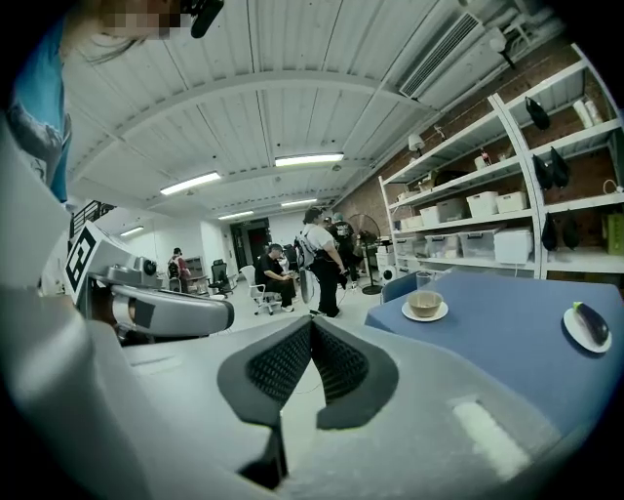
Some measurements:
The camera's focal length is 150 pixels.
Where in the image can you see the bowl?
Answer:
(423, 305)
